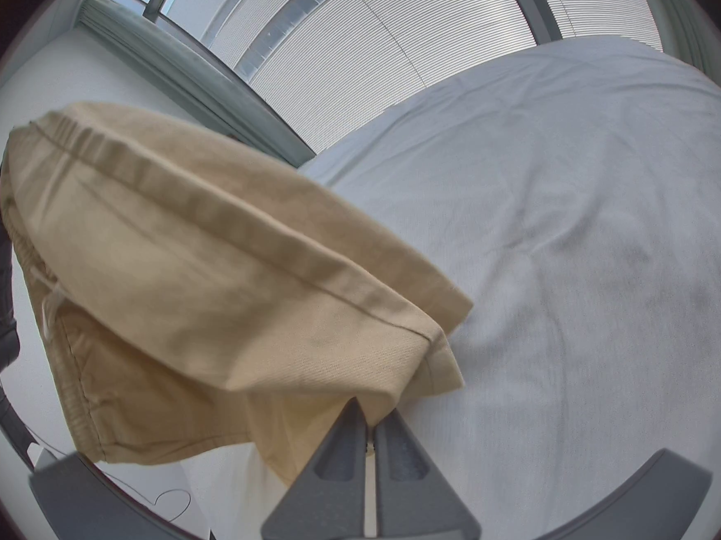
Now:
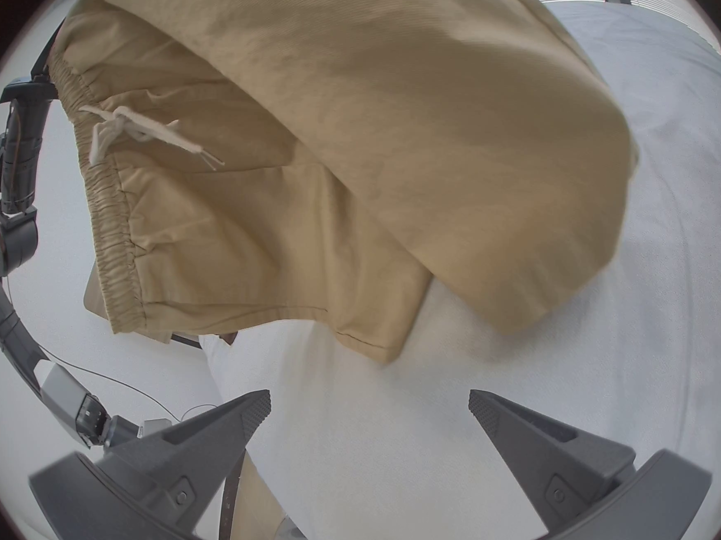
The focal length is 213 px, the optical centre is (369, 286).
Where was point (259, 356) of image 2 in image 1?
[215, 459]
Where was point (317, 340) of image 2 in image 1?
[253, 457]
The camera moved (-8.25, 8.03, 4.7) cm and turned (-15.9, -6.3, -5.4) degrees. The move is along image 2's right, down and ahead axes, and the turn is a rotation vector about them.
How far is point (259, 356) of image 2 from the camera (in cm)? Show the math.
Same point in image 1: (215, 459)
Lens distortion: too large to triangulate
Estimated depth ~ 30.1 cm
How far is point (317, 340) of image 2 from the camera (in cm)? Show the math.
Same point in image 1: (253, 457)
Lens distortion: too large to triangulate
Estimated depth ~ 22.7 cm
